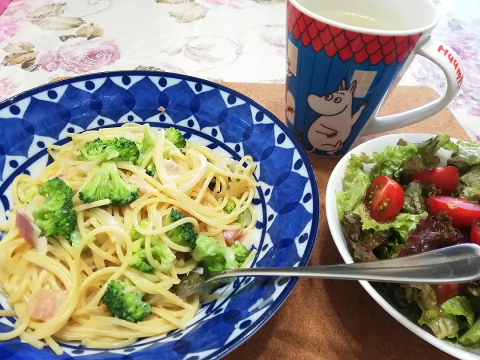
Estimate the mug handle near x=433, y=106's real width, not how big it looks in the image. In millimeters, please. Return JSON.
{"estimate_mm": 40}
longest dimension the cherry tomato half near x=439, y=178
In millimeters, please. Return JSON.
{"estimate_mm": 30}
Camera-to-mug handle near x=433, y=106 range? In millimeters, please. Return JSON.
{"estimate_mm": 335}
